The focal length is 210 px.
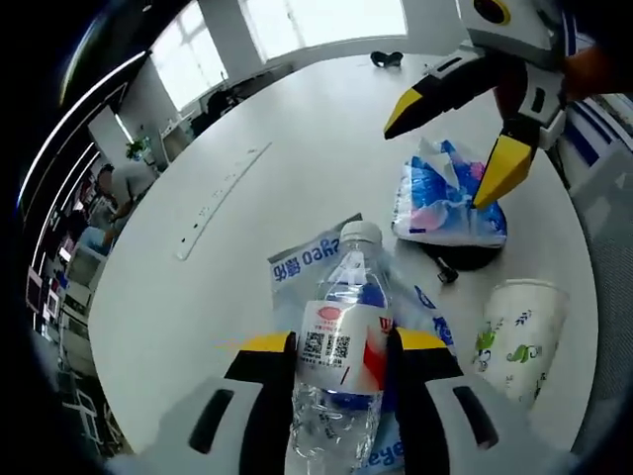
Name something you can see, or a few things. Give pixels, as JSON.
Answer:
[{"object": "water bottle", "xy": [341, 336]}, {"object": "paper cup", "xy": [515, 336]}]

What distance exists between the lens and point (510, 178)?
0.08 meters

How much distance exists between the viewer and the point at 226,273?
0.23 m

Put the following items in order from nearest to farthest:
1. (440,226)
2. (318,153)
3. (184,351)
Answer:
(440,226)
(184,351)
(318,153)

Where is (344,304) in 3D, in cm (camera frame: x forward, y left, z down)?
(10.9, -0.4, 3.2)

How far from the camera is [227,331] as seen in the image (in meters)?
0.18

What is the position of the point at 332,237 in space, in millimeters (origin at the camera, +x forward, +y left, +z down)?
(189, 3, -6)

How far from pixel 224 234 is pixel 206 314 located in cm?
11.6

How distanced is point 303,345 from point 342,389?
33mm

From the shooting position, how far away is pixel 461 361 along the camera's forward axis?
0.12 metres

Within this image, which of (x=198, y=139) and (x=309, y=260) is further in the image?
(x=198, y=139)

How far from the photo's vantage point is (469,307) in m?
0.15

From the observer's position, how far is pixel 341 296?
0.11 m

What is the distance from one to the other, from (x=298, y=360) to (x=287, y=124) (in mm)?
492

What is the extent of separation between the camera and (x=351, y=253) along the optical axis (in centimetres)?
14.3

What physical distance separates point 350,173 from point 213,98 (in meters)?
2.48

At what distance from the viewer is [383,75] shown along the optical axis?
57.2cm

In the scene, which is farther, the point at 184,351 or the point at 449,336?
the point at 184,351
